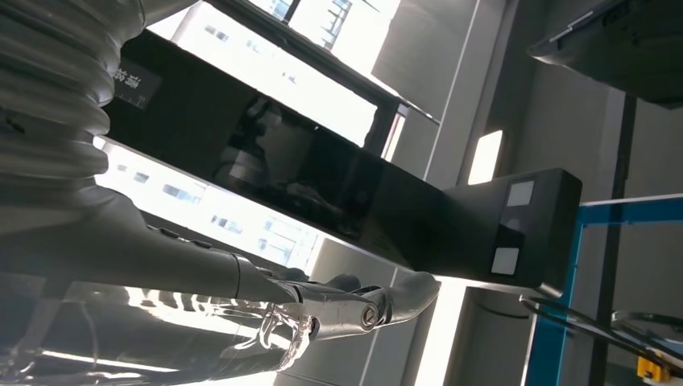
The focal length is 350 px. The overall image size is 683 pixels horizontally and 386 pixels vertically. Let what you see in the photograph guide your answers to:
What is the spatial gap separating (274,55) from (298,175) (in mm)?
2616

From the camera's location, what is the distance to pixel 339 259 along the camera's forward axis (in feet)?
9.80

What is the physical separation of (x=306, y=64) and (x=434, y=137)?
1.43 metres

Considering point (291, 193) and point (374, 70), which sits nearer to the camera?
point (291, 193)

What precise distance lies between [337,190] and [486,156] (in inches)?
85.25

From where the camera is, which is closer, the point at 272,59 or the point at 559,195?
the point at 559,195

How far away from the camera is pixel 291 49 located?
9.366 feet

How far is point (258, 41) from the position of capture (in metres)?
2.75

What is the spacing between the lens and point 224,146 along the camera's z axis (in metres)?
0.45

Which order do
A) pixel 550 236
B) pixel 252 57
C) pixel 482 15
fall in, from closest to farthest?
pixel 550 236, pixel 252 57, pixel 482 15

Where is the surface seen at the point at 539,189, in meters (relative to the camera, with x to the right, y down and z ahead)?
(0.250, -0.010, 0.434)

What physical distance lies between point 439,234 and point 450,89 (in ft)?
11.02

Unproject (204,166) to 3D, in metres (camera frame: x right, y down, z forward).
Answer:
(-0.171, -0.039, 0.436)

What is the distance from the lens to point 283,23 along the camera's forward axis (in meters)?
2.86

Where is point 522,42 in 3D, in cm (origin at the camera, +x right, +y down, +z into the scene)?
(192.7, -164.7, 365.0)

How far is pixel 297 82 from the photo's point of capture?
2880mm

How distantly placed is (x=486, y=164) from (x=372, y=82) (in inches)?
52.44

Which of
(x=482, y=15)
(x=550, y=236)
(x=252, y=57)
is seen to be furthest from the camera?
(x=482, y=15)

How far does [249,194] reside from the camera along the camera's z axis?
1.503 feet

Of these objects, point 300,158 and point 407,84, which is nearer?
point 300,158

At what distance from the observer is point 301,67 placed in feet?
9.51

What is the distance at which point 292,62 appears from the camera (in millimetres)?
2865

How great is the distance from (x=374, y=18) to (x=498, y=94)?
1457 millimetres
